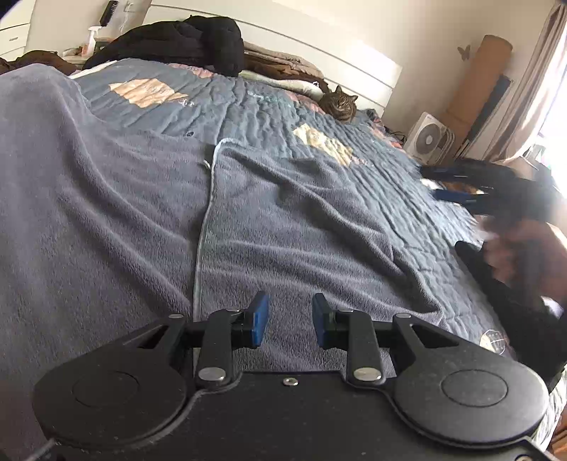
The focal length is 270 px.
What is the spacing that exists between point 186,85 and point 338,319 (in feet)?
2.78

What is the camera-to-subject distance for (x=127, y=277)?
0.616 ft

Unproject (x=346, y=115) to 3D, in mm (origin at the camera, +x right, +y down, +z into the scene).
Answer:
(262, -544, 1120)

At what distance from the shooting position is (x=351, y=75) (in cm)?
145.3

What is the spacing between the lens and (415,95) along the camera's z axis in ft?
5.28

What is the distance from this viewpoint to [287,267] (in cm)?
27.1

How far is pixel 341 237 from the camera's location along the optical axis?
0.35 m

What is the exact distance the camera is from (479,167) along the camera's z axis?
0.22 meters

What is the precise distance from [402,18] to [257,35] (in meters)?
1.02

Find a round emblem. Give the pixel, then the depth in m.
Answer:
[494, 339], 0.337 m

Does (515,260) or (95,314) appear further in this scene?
(515,260)

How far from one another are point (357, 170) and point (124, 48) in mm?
1197

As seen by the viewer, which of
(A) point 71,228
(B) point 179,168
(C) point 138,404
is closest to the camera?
(C) point 138,404

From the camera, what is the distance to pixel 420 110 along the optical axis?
1.69m

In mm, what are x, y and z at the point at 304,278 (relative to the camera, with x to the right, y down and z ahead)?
(16, 46, 272)

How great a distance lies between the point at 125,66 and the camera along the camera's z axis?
65.4 centimetres

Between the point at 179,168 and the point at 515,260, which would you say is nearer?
the point at 515,260

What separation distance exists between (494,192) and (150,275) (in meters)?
0.34

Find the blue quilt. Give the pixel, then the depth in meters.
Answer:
[255,113], 0.704 meters
